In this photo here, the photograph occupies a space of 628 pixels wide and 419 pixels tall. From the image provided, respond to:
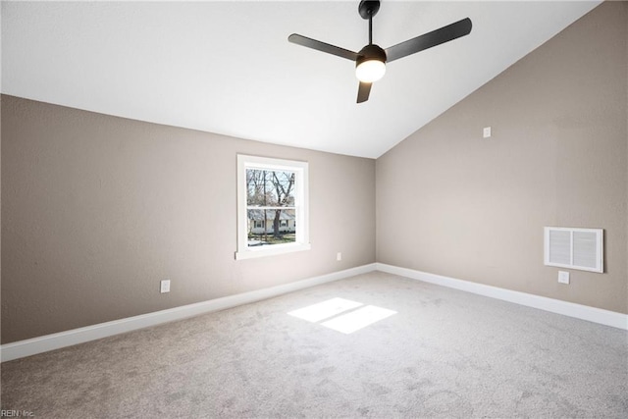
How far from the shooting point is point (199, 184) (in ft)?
10.5

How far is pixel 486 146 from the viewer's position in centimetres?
374

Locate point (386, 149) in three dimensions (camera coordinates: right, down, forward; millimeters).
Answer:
(1247, -1035, 4895)

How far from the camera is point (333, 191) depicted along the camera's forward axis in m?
4.55

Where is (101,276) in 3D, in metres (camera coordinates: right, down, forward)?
(-1.97, 0.62, 2.62)

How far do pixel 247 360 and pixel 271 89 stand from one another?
2481 millimetres

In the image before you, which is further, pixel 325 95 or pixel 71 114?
pixel 325 95

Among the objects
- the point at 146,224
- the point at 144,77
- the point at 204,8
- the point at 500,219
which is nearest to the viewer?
the point at 204,8

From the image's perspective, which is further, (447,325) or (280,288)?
(280,288)

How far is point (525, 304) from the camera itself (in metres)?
3.38

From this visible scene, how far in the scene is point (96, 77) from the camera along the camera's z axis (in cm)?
224

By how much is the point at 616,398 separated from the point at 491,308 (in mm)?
1541

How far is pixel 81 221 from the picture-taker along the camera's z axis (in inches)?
99.4

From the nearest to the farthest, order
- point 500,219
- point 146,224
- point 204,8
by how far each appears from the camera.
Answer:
1. point 204,8
2. point 146,224
3. point 500,219

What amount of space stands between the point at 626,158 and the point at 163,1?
13.8 feet

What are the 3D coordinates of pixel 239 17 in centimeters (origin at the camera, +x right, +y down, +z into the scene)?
(-55, -142, 209)

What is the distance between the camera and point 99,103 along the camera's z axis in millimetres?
2498

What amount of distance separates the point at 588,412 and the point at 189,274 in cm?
335

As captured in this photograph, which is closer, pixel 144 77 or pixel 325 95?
pixel 144 77

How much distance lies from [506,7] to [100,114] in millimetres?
3843

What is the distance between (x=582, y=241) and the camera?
300cm

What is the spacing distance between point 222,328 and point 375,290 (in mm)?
2114

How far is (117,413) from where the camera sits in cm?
166
